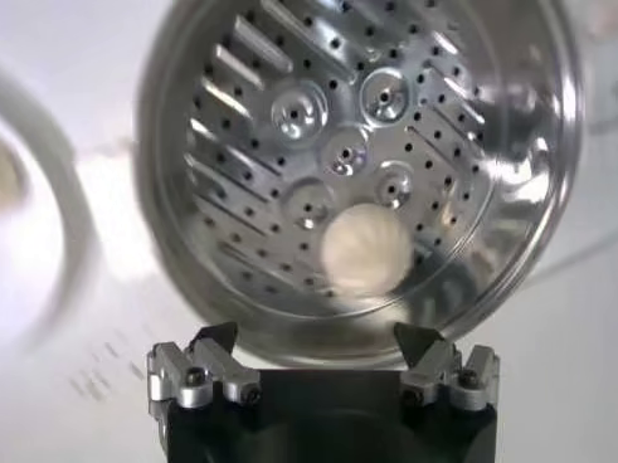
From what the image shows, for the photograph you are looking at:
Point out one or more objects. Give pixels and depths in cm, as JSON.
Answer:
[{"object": "bun", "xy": [365, 248], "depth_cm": 32.2}]

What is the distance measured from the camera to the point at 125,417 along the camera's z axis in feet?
1.665

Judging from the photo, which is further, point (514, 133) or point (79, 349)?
point (79, 349)

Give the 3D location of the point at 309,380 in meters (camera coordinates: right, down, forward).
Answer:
(0.000, 0.058, 0.162)

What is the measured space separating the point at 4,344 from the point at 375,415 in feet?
1.523

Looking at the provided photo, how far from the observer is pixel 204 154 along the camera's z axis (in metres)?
0.301

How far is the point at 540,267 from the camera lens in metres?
0.596

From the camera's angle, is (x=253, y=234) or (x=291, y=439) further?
(x=253, y=234)

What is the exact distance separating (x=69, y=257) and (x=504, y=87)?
1.445ft

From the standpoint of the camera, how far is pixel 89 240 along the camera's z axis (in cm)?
43.8

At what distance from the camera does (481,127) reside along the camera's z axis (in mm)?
350

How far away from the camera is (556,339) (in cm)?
58.5

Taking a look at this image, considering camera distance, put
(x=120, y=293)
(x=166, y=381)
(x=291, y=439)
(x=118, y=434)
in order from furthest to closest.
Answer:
1. (x=118, y=434)
2. (x=120, y=293)
3. (x=166, y=381)
4. (x=291, y=439)

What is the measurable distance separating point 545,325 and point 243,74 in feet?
1.703

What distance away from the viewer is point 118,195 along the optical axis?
0.813 ft

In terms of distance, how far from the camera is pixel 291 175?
0.324m

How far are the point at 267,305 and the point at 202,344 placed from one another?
0.160m

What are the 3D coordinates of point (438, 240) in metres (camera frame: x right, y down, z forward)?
(0.115, 0.008, 0.374)
